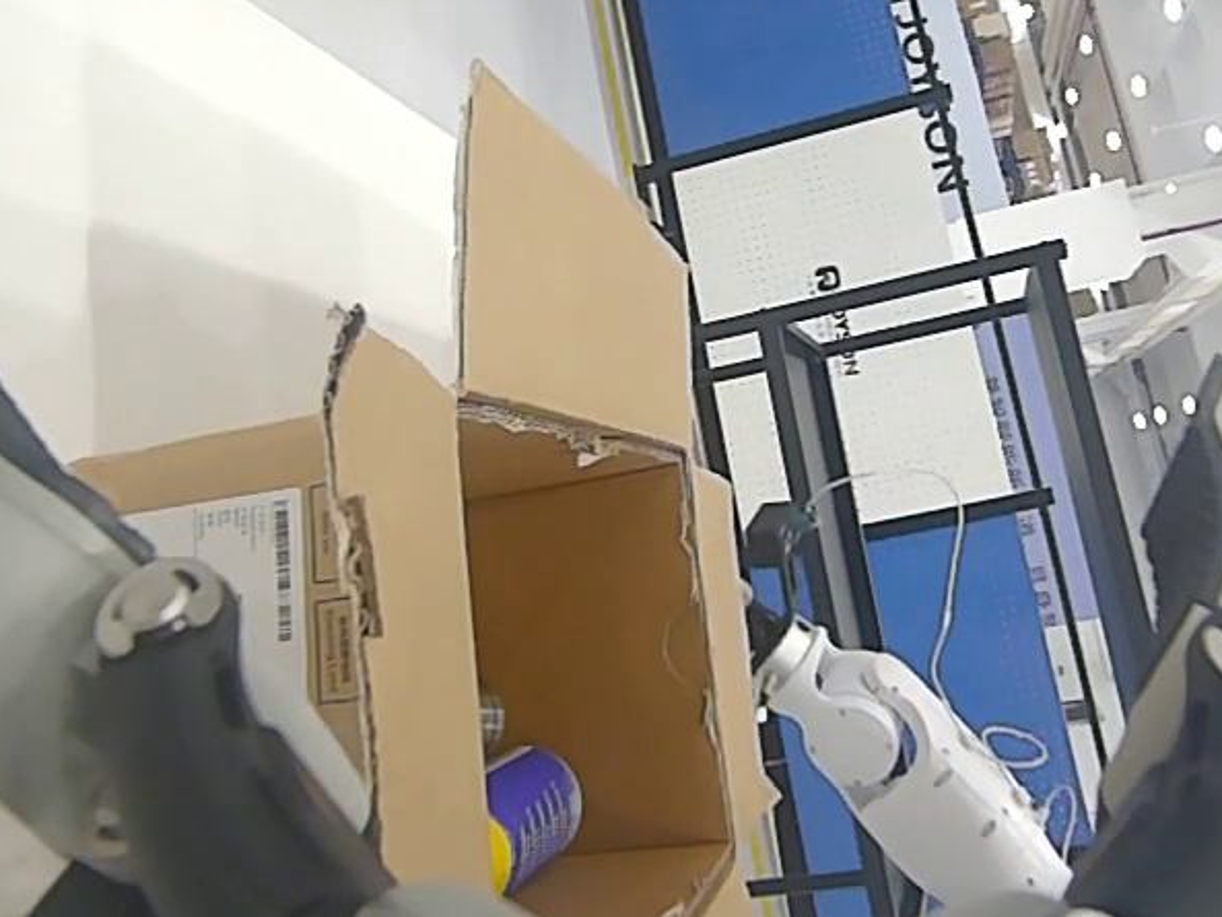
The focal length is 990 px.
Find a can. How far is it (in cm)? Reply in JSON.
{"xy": [532, 796], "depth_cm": 52.3}
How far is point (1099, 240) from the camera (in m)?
5.565
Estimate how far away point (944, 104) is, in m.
3.372
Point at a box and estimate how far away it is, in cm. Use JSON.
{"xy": [524, 532], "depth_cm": 61.7}
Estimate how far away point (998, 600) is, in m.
3.201
